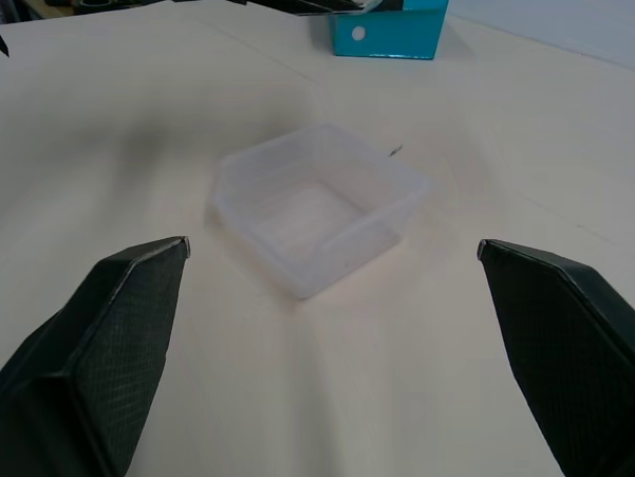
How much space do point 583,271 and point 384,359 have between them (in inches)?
5.70

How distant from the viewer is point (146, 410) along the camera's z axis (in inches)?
2.95

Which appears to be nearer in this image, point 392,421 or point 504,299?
point 504,299

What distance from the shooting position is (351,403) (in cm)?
19.1

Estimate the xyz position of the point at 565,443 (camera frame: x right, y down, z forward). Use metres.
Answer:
(0.041, 0.034, 0.070)

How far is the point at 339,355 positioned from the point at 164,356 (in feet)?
0.441

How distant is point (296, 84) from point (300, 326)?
0.311 metres

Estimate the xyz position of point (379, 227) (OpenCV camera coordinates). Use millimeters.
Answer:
(39, -7, 270)

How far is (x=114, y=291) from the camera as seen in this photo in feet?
0.216

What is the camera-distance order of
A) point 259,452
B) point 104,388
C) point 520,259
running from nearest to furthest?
1. point 104,388
2. point 520,259
3. point 259,452

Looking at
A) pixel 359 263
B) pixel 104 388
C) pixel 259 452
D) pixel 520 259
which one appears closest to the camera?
pixel 104 388

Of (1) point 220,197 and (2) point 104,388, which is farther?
(1) point 220,197

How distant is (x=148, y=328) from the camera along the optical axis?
7.6cm

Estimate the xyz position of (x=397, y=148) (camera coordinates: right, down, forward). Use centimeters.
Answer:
(6.6, -7.5, 35.0)

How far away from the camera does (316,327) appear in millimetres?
220

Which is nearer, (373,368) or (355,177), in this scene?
(373,368)

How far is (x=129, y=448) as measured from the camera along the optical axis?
0.069m

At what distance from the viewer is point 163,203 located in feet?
0.918

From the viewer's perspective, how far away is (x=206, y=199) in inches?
11.26

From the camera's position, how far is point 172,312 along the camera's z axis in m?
0.092

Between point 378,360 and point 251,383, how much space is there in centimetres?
6.3

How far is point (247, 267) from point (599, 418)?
200 millimetres

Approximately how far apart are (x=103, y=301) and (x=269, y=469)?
0.426 feet
